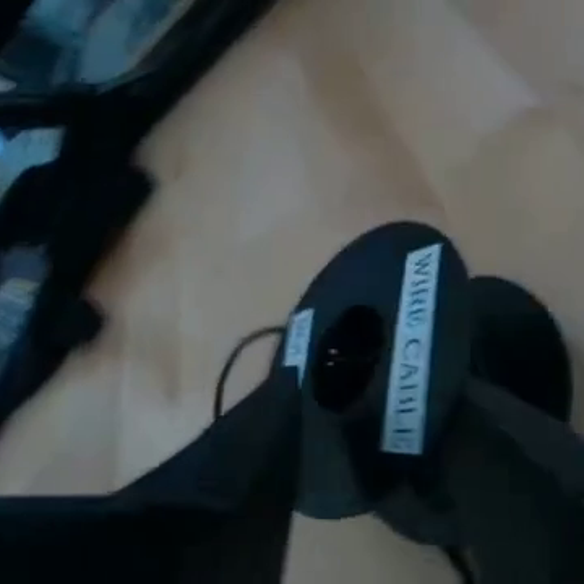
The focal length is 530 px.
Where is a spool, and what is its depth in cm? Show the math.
Pixel: (367, 432)
Edges: (298, 510), (437, 232)
Span in the image = sqrt((437 - 298)**2 + (510 - 232)**2) = 311 px
Actual span ~ 6.1 cm
Distance from the camera = focal length * actual span / span in the image = 530 * 6.1 / 311 = 10.4 cm
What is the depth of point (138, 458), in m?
0.220
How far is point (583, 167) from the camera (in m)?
0.143
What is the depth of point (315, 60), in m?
0.266
